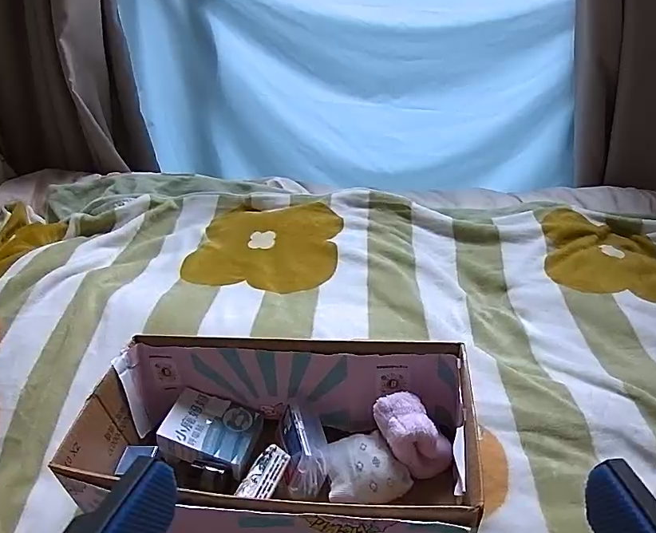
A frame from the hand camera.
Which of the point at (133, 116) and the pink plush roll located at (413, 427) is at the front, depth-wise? the pink plush roll located at (413, 427)
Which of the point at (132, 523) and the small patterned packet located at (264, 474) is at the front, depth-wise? the point at (132, 523)
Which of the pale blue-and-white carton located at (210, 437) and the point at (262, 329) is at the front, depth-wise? the pale blue-and-white carton located at (210, 437)
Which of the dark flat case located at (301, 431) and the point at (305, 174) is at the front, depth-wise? the dark flat case located at (301, 431)
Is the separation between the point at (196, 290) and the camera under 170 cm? yes
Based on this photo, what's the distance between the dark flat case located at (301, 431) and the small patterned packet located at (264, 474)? 4.8 cm
